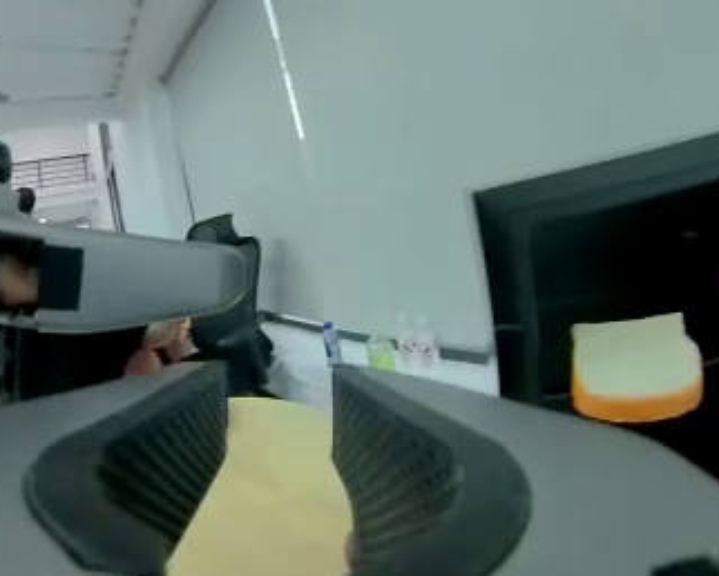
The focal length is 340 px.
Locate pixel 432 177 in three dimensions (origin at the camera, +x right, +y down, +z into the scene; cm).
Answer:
(24.3, -34.6, 105.8)

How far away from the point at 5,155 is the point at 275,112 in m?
1.576

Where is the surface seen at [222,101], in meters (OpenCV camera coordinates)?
(-0.815, -1.123, 1.713)

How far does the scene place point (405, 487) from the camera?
89 millimetres

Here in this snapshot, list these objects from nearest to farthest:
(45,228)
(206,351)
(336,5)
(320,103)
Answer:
(45,228) < (336,5) < (320,103) < (206,351)

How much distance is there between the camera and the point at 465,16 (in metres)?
0.771

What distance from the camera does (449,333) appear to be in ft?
4.012

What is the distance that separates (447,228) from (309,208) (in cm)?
68.0

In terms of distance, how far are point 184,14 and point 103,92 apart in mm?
1894

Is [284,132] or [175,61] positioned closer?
[284,132]

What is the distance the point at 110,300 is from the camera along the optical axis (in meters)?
0.080

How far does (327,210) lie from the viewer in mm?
1424

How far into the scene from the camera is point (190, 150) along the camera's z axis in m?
2.197

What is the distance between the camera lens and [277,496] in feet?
1.403

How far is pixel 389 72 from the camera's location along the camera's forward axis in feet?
3.265

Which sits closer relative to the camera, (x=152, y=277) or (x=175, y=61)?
(x=152, y=277)

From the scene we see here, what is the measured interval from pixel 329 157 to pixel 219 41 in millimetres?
1172
